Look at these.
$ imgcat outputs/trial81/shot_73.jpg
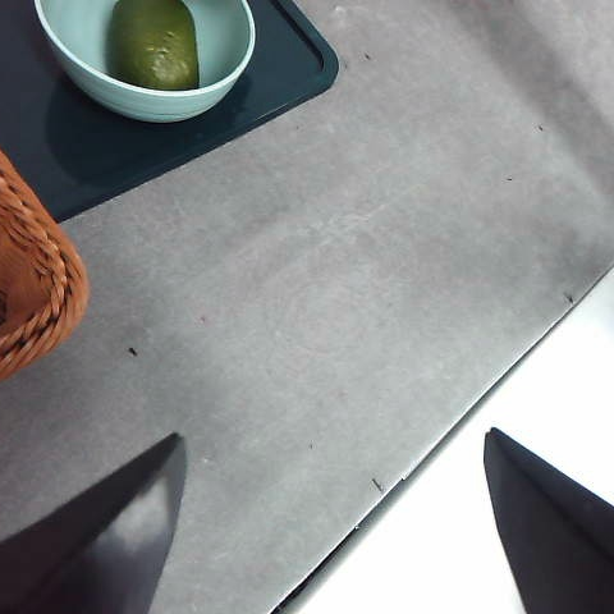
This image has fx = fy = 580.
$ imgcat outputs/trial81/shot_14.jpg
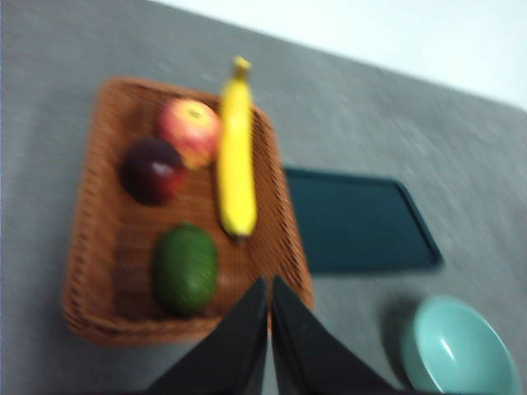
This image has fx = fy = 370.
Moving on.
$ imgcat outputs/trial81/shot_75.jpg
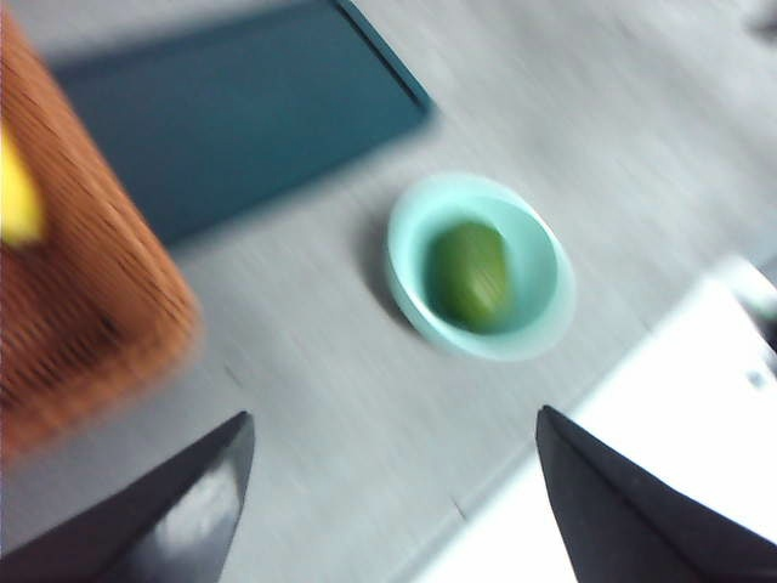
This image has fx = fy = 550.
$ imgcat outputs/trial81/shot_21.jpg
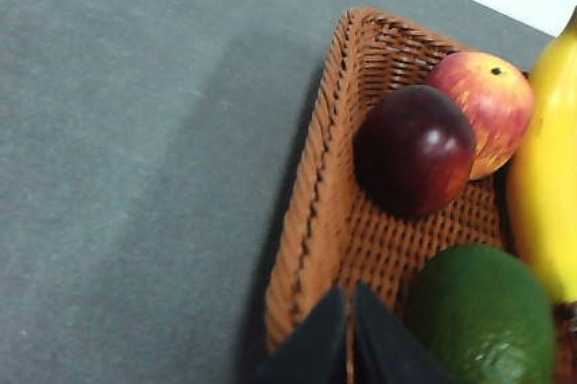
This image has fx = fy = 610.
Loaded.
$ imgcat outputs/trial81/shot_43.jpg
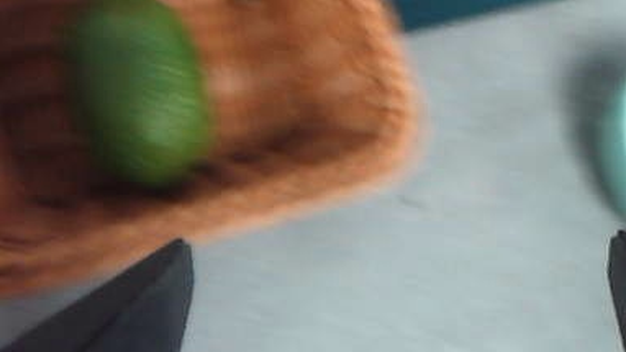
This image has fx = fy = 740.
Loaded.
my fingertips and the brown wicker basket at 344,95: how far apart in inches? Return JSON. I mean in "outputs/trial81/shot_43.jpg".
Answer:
{"estimate_in": 9}
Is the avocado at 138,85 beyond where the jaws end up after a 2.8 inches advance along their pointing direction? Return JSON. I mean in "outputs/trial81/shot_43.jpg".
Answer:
{"estimate": true}
